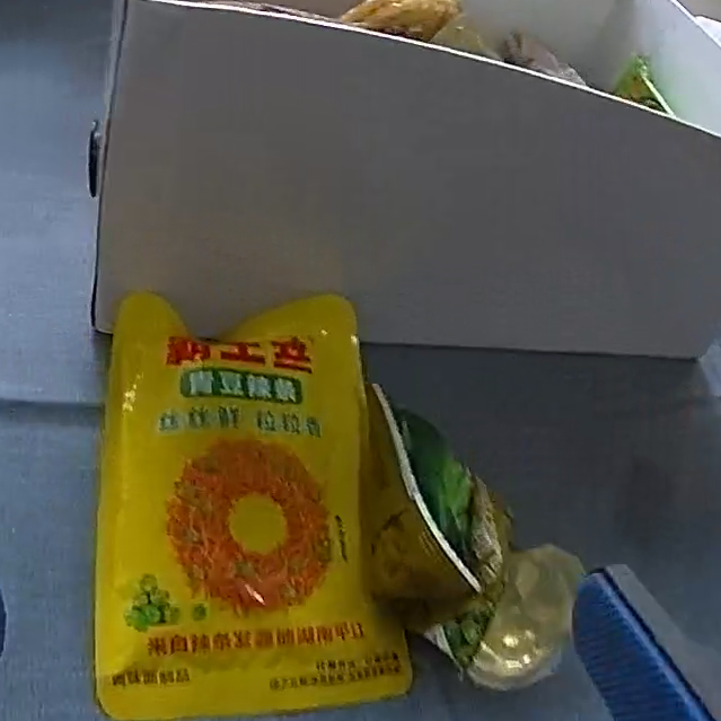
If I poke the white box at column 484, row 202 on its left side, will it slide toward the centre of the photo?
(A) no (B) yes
(A) no
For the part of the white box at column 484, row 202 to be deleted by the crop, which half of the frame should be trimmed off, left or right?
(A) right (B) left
(A) right
